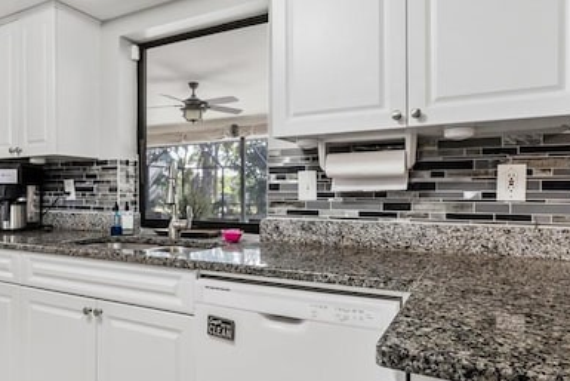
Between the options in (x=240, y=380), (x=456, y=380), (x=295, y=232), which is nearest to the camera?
(x=456, y=380)

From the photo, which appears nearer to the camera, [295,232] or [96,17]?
[295,232]

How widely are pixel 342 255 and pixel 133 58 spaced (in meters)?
1.79

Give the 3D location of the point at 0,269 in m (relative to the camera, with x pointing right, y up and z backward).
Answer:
(-1.32, -0.37, -2.01)

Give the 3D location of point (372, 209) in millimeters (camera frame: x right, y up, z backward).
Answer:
(345, -80, -2003)

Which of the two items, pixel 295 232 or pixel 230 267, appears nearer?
pixel 230 267

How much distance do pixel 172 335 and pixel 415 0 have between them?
138cm

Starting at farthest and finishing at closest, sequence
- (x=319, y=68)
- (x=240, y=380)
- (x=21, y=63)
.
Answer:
(x=21, y=63) > (x=319, y=68) > (x=240, y=380)

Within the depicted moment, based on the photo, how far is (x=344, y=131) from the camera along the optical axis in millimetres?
1716

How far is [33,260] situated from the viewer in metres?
1.92

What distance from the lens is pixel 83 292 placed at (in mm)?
1781

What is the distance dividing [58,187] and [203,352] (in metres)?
1.84

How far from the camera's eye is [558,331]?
79 cm

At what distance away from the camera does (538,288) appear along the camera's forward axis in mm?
1179

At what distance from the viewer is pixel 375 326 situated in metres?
1.29

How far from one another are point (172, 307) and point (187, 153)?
117 centimetres

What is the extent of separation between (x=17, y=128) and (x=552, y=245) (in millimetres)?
2579

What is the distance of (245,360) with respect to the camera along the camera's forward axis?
57.0 inches

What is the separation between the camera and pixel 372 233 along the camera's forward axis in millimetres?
1945

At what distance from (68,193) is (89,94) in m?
0.65

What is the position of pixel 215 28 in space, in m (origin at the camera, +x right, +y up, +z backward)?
(-0.38, 0.87, -2.51)

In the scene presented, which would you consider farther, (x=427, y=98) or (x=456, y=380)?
(x=427, y=98)

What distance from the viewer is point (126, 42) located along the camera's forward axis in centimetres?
268
